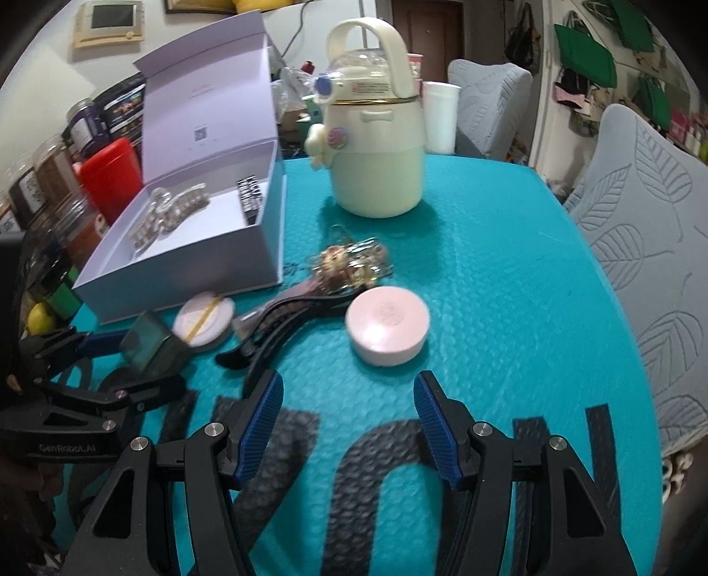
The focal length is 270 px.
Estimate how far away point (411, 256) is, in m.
0.22
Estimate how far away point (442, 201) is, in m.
0.27
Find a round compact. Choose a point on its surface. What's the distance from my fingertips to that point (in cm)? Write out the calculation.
Where the fingertips would meet: at (351, 377), depth ≈ 12.9 cm
Round compact: at (387, 321), depth ≈ 15.6 cm
Ahead = object depth - fingertip depth = 15.6 - 12.9 = 2.7 cm
Right of the fingertips ≈ 2.1 cm
Down from the fingertips ≈ -2.6 cm
Distance = sqrt(ahead^2 + right^2 + down^2) = sqrt(2.7^2 + 2.1^2 + (-2.6)^2) = 4.3 cm
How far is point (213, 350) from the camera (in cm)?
17.7
